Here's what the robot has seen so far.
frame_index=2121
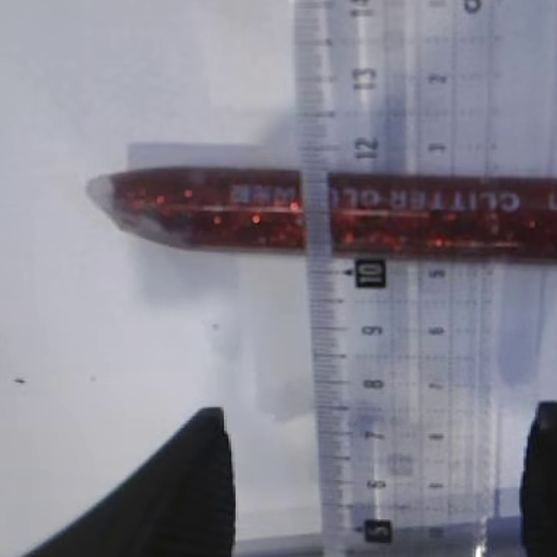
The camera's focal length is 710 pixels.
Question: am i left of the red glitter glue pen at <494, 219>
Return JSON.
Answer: {"answer": true}

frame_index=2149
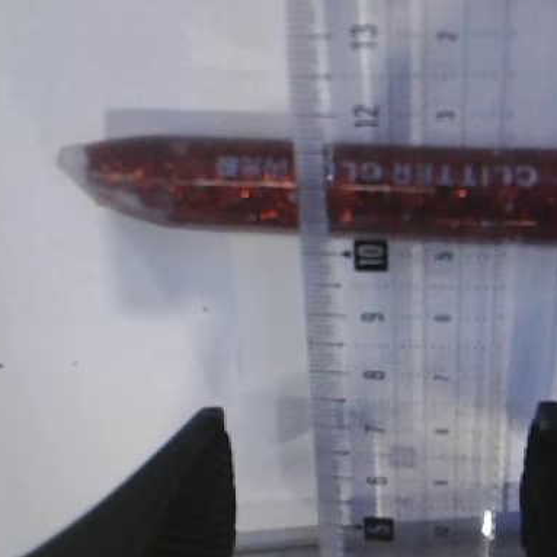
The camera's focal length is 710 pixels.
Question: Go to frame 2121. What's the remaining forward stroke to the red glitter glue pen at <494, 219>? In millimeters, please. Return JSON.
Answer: {"answer_mm": 9}

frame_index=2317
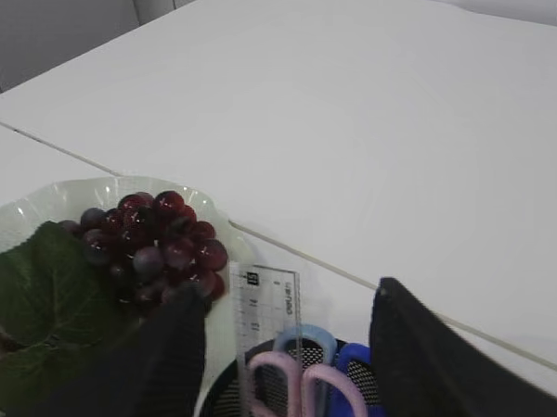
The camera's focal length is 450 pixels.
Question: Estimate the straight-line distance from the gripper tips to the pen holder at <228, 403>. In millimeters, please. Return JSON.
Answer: {"answer_mm": 87}

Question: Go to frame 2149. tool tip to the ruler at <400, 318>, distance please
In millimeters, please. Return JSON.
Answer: {"answer_mm": 19}

